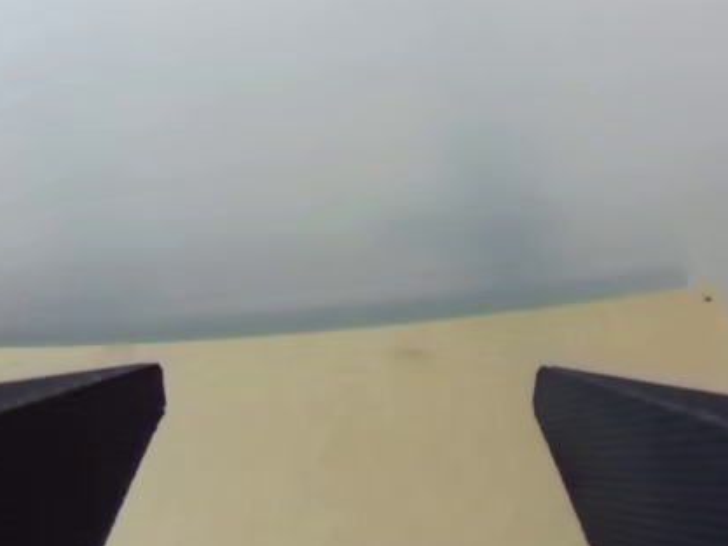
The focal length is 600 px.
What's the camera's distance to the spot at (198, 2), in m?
Approx. 0.497m.
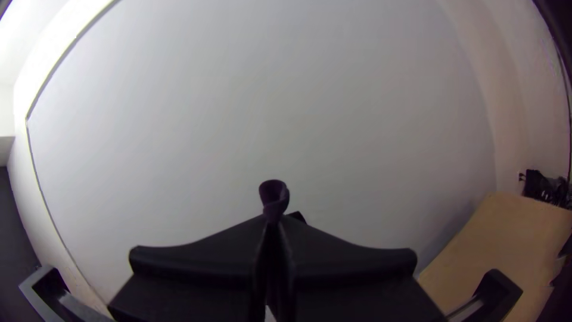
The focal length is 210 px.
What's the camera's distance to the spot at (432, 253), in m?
Approx. 0.519m.
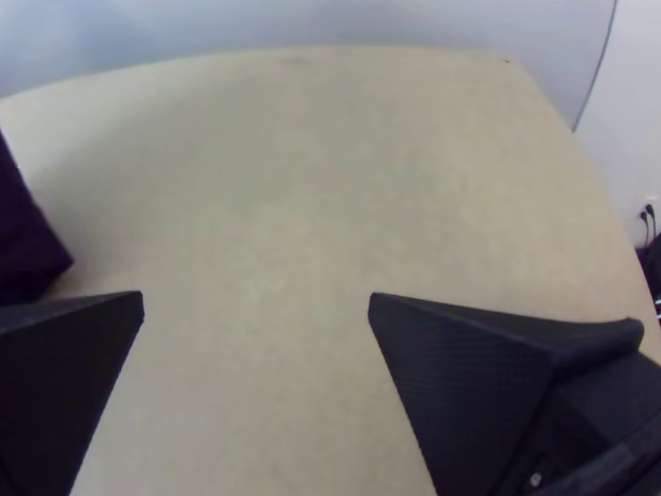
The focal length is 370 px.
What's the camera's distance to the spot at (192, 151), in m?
Approx. 0.311m.
